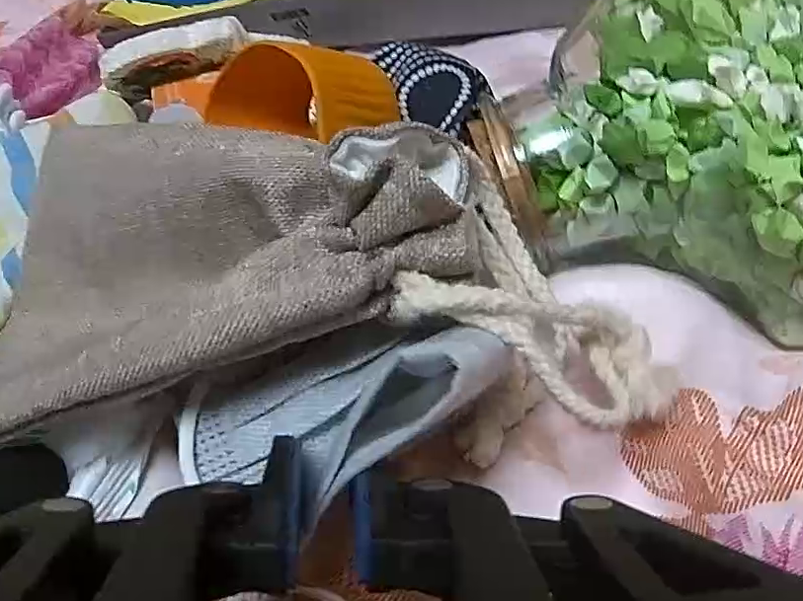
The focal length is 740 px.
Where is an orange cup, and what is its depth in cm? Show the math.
Pixel: (311, 93)
Edge pixels: (216, 77), (398, 108)
Size in the image = √((398 − 216)² + (108 − 77)²) = 185 px
Physical size ≈ 5.5 cm
Distance from the camera = focal length × physical size ÷ size in the image = 740 × 5.5 ÷ 185 = 22.0 cm
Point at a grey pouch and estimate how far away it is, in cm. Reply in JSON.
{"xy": [179, 254], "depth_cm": 17.9}
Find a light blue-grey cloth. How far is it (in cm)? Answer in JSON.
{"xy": [361, 392], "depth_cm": 14.7}
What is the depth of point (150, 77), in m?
0.308
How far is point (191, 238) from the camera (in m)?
0.178
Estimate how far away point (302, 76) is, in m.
0.207
